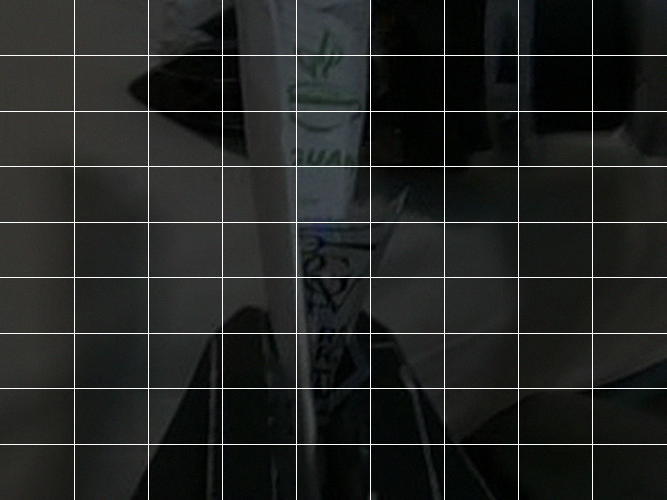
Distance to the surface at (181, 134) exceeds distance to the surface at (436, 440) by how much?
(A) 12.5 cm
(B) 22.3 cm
(A) 12.5 cm

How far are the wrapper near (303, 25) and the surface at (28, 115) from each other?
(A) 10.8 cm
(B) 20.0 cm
(A) 10.8 cm

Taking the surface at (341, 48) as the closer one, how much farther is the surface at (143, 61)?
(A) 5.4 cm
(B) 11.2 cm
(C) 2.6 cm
(B) 11.2 cm

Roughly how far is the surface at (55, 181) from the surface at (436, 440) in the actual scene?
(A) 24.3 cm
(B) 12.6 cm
(B) 12.6 cm

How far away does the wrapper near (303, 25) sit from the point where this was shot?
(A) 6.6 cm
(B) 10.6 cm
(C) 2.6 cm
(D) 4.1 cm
(B) 10.6 cm

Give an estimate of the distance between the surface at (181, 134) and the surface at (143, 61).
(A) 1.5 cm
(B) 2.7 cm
(B) 2.7 cm

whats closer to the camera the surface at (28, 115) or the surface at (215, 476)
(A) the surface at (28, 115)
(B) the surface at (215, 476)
(B) the surface at (215, 476)

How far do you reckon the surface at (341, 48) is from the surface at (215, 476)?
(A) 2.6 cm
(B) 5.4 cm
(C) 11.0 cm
(B) 5.4 cm

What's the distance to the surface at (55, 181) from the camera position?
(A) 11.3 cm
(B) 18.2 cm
(B) 18.2 cm

